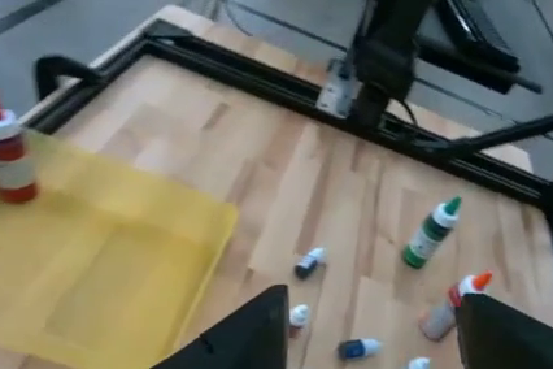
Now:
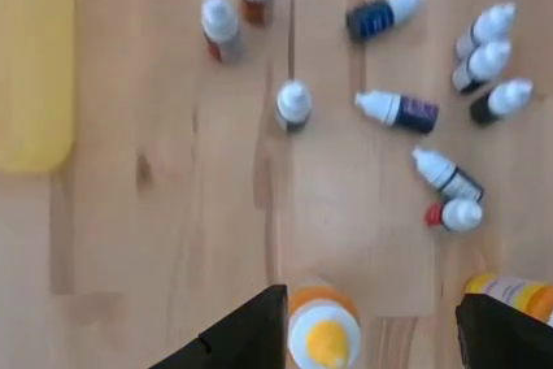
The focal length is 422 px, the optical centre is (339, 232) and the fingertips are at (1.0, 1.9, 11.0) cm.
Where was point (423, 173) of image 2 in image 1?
out of view
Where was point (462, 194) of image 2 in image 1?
out of view
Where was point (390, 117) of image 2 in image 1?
out of view
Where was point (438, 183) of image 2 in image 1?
out of view
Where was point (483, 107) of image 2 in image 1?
out of view
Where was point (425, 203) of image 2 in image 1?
out of view
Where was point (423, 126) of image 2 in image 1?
out of view
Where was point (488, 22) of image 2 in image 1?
[415, 365]
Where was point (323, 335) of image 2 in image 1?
out of view
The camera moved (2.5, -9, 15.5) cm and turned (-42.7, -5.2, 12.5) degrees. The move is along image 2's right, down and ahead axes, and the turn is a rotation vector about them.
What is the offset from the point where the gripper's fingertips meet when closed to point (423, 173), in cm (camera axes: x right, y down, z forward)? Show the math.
In image 1: out of view, so can't triangulate
Depth ≈ 25.1 cm
Right of the camera = (x - centre x) · depth / focal length = (423 - 339) · 25.1 / 422 = 5.0 cm
Down from the camera = (y - centre y) · depth / focal length = (173 - 232) · 25.1 / 422 = -3.5 cm
From the fingertips = (right, down, depth) - fingertips = (5.0, -3.5, 25.1) - (1.0, 1.9, 11.0) = (4.0, -5.4, 14.1) cm
Between the fingers? no
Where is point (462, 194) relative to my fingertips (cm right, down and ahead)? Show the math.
In image 1: out of view, so can't triangulate
Depth ≈ 24.7 cm
Right of the camera = (x - centre x) · depth / focal length = (462 - 339) · 24.7 / 422 = 7.2 cm
Down from the camera = (y - centre y) · depth / focal length = (194 - 232) · 24.7 / 422 = -2.2 cm
From the fingertips = (right, down, depth) - fingertips = (7.2, -2.2, 24.7) - (1.0, 1.9, 11.0) = (6.2, -4.1, 13.7) cm
Between the fingers? no
